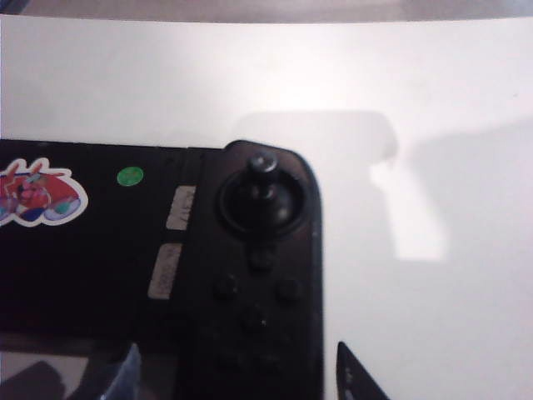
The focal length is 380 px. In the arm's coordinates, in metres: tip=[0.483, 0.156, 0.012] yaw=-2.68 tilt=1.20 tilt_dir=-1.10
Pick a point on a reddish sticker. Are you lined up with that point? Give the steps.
Reddish sticker: pixel (39, 193)
Going straight down, the gripper lands at: (238, 353)
Offset right in the image ≈ -0.080 m
Offset up in the image ≈ 0.058 m
Image right, in the arm's axes = (cos(yaw), sin(yaw)) = (cos(-2.68), sin(-2.68)) = (-0.895, -0.445)
Image up, in the arm's axes = (-sin(yaw), cos(yaw)) = (0.445, -0.895)
Move = offset right × image right + offset up × image up = -0.080 × (-0.895, -0.445) + 0.058 × (0.445, -0.895) = (0.097, -0.016) m
Target = tip + move = (0.483, 0.156) + (0.097, -0.016) = (0.580, 0.140) m
Length of the move = √(0.097² + (-0.016)²) = 0.098 m
Lined up (within 0.02 m)? 0.098 ≥ 0.02, so no
